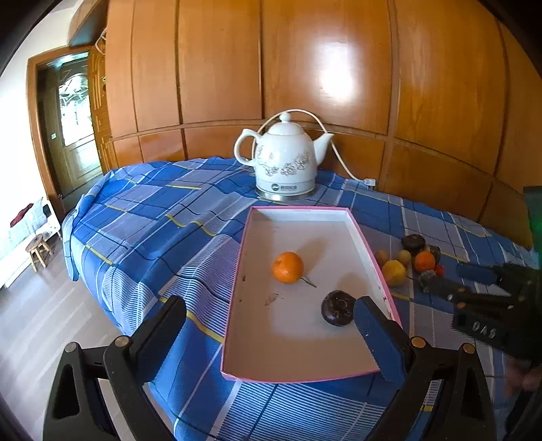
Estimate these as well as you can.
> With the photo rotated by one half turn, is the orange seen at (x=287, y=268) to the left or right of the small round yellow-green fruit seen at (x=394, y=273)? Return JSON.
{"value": "right"}
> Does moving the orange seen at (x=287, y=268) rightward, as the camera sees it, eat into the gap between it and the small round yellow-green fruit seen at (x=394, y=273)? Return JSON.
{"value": "yes"}
